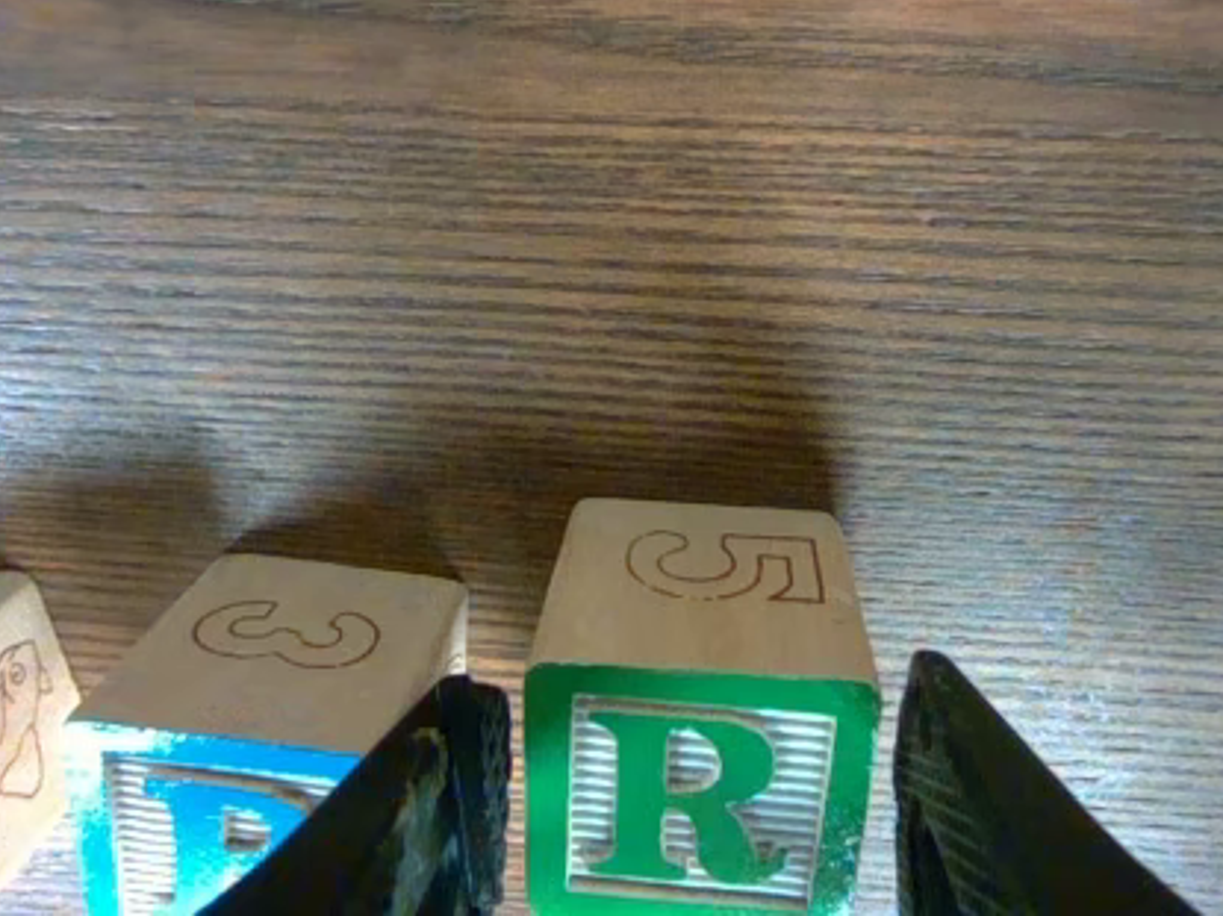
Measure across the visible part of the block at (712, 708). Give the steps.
True span ≈ 3.0 cm
Edges: (526, 708), (876, 708)
Apparent span = 876 − 526 = 350 px
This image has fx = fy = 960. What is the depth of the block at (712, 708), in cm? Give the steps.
Depth = focal length × true span ÷ apparent span = 960 × 3.0 ÷ 350 = 8.2 cm
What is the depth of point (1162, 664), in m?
0.11
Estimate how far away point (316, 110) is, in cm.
9.6
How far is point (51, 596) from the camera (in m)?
0.12
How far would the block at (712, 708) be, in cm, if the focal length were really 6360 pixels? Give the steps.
Depth = focal length × true span ÷ apparent span = 6360 × 3.0 ÷ 350 = 54.5 cm
